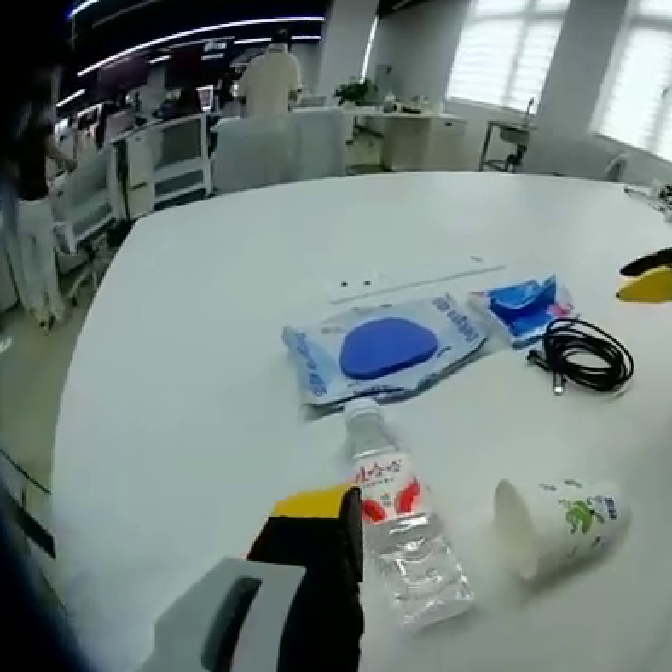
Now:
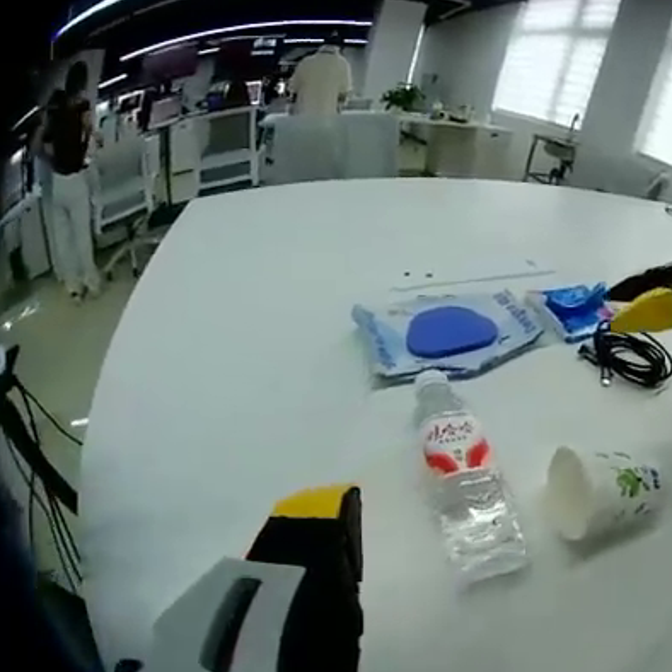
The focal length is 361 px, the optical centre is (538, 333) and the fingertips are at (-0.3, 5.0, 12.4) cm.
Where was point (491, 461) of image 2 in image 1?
[422, 503]
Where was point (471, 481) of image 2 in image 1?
[401, 529]
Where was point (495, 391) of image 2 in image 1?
[436, 411]
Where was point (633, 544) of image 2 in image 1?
[590, 577]
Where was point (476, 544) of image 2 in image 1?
[418, 588]
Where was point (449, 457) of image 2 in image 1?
[376, 504]
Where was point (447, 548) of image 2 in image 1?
[388, 593]
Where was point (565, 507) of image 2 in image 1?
[513, 544]
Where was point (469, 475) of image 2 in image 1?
[399, 521]
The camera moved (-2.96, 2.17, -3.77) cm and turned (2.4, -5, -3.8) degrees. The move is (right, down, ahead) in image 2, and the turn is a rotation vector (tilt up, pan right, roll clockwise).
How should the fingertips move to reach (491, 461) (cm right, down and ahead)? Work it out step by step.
In image 1: (422, 503)
Lens distortion: too large to triangulate
Depth ≈ 23.9 cm
Right of the camera ≈ -3.3 cm
Down from the camera ≈ 8.9 cm
From the fingertips = (right, down, depth) − fingertips = (-3.3, 8.9, 23.9) − (-0.3, 5.0, 12.4) = (-3.0, 3.9, 11.5) cm
Between the fingers? no
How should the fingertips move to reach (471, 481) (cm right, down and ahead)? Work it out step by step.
In image 1: (401, 529)
Lens distortion: too large to triangulate
Depth ≈ 21.9 cm
Right of the camera ≈ -4.4 cm
Down from the camera ≈ 9.7 cm
From the fingertips = (right, down, depth) − fingertips = (-4.4, 9.7, 21.9) − (-0.3, 5.0, 12.4) = (-4.1, 4.7, 9.5) cm
Between the fingers? no
